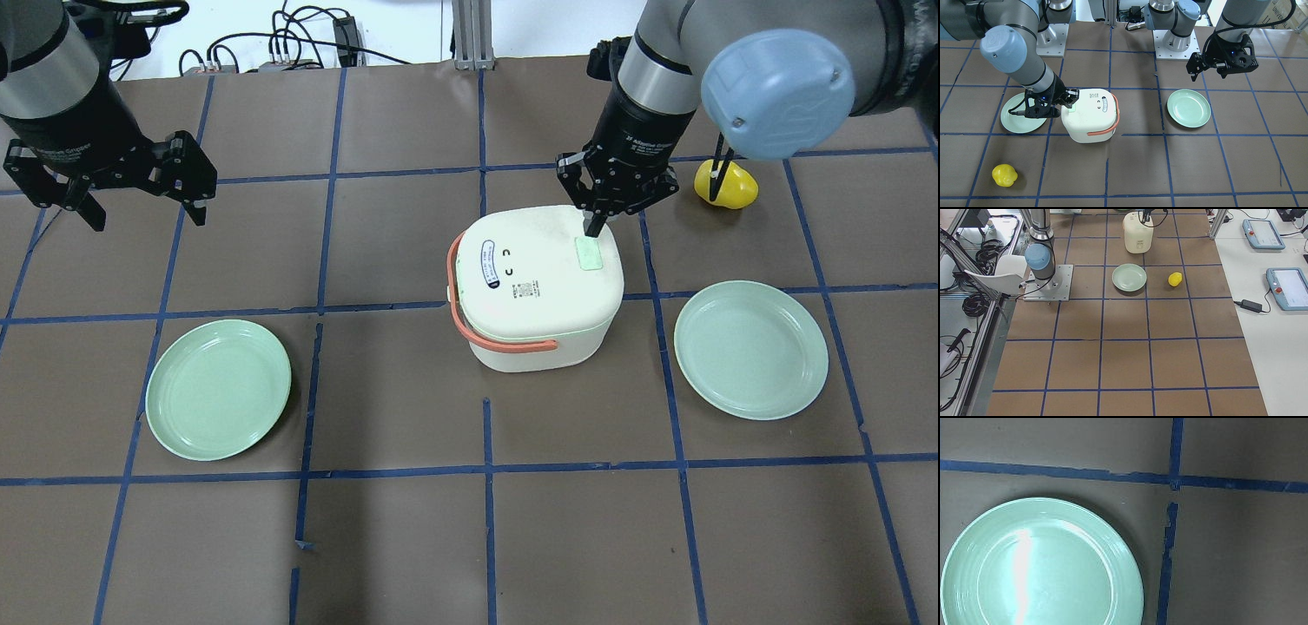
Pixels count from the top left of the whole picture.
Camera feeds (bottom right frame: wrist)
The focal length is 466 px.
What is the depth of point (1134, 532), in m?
0.467
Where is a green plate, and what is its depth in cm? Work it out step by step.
Position in the image: (1041, 597)
Edge pixels: (940, 596), (1143, 596)
Span in pixels = 1143 − 940 = 203 px
Physical span ≈ 20.5 cm
Distance = focal length × physical span / span in pixels = 466 × 20.5 / 203 = 47.1 cm
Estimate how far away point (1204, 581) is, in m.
0.468
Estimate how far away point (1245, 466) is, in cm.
44.8
